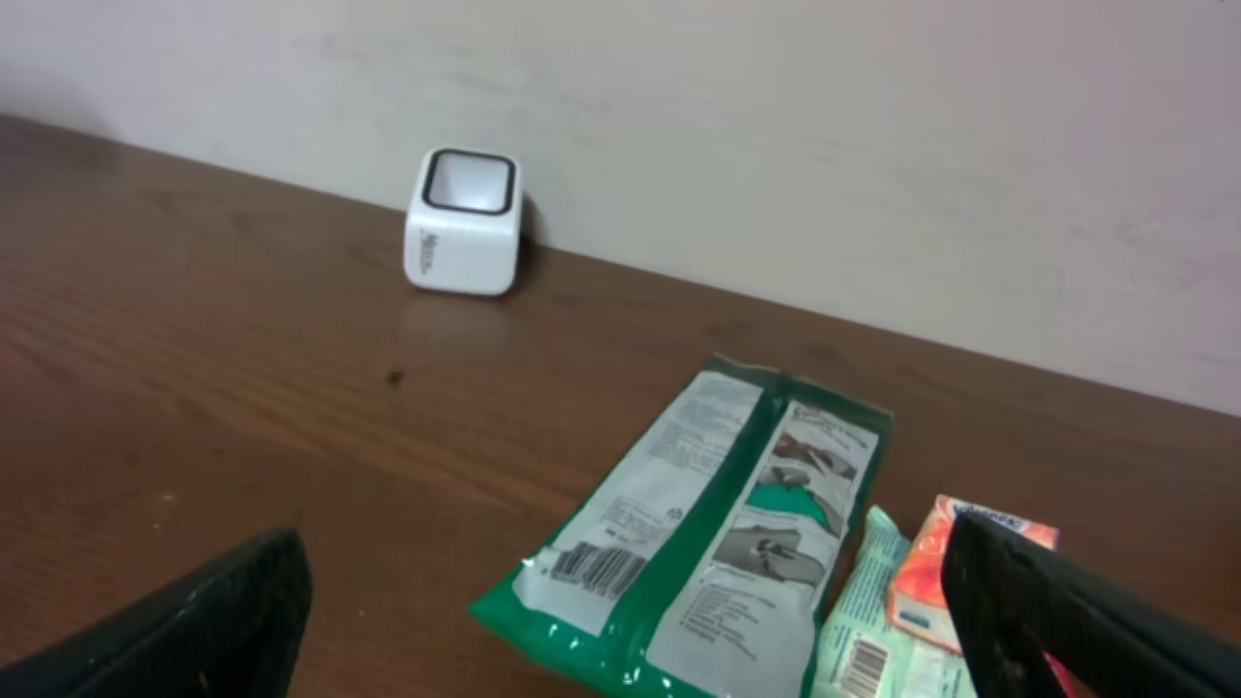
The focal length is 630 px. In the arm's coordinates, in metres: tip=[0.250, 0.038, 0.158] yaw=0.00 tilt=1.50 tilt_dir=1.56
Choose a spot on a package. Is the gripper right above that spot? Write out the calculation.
Package: at (662, 602)
Going straight down, the gripper lands: below the image
Error right in the image: about 0.041 m
Error up in the image: about 0.114 m
Image right, in the arm's axes = (cos(yaw), sin(yaw)) = (cos(0.00), sin(0.00)) = (1.000, 0.000)
Image up, in the arm's axes = (-sin(yaw), cos(yaw)) = (0.000, 1.000)
Move = error right * image right + error up * image up = 0.041 * (1.000, 0.000) + 0.114 * (0.000, 1.000) = (0.041, 0.114) m
Target = tip + move = (0.250, 0.038) + (0.041, 0.114) = (0.291, 0.152) m
Distance to move = sqrt(0.041^2 + 0.114^2) = 0.121 m
Lined up (within 0.02 m)? 0.121 >= 0.02, so no
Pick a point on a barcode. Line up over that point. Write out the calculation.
Barcode: at (596, 569)
Going straight down, the gripper lands: below the image
Error right in the image: about 0.013 m
Error up in the image: about 0.132 m
Image right, in the arm's axes = (cos(yaw), sin(yaw)) = (cos(0.00), sin(0.00)) = (1.000, 0.000)
Image up, in the arm's axes = (-sin(yaw), cos(yaw)) = (0.000, 1.000)
Move = error right * image right + error up * image up = 0.013 * (1.000, 0.000) + 0.132 * (0.000, 1.000) = (0.013, 0.132) m
Target = tip + move = (0.250, 0.038) + (0.013, 0.132) = (0.263, 0.170) m
Distance to move = sqrt(0.013^2 + 0.132^2) = 0.133 m
Already lined up (within 0.02 m)? 0.133 >= 0.02, so no
